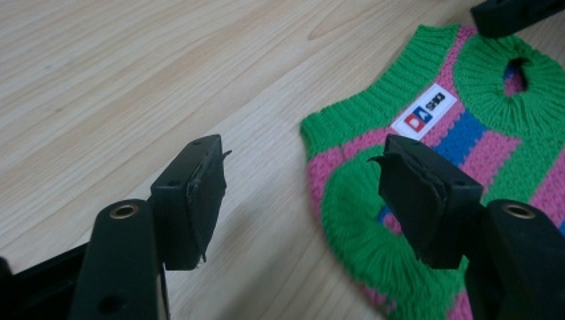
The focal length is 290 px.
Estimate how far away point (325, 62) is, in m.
0.163
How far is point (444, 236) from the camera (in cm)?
7.1
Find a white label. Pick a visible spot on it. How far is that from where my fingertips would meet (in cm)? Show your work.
Where the fingertips would meet: pixel (308, 165), depth ≈ 11.2 cm
White label: pixel (432, 104), depth ≈ 14.8 cm
Forward = object depth − fingertip depth = 14.8 − 11.2 = 3.6 cm
Right of the fingertips ≈ 6.7 cm
Down from the fingertips ≈ -3.1 cm
Total distance = √(forward² + right² + down²) = √(3.6² + 6.7² + (-3.1)²) = 8.2 cm
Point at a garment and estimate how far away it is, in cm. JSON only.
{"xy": [497, 135], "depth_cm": 14.1}
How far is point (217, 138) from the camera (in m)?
0.103
